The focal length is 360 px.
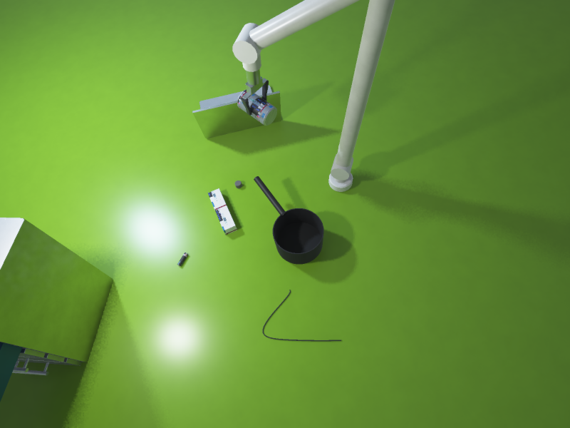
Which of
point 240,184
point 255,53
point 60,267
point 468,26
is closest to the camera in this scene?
point 255,53

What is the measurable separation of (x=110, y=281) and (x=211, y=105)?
866mm

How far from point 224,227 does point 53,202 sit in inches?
29.09

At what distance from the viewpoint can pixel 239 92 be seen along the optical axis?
1653mm

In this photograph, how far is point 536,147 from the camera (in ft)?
4.550

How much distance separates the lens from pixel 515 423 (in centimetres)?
95.7

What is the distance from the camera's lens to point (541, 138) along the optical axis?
1.405 metres

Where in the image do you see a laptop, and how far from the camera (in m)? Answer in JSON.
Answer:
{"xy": [230, 114], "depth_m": 1.410}

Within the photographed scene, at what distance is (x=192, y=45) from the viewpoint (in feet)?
6.149

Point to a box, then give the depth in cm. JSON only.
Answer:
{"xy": [222, 212], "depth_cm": 131.2}

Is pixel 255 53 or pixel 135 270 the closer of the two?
pixel 255 53

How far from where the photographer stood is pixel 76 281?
1.064m

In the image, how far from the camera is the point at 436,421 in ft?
3.190

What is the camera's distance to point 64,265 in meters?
1.012

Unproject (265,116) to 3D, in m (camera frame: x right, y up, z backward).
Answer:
(-0.061, 0.302, -1.115)

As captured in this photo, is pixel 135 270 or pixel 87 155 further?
pixel 87 155

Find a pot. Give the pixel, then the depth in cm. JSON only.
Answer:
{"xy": [295, 231], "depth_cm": 128.6}

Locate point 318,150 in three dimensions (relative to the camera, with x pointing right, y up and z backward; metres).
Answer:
(0.138, 0.260, -1.465)

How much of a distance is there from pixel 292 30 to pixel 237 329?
2.838 feet

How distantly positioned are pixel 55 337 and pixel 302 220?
2.691 ft
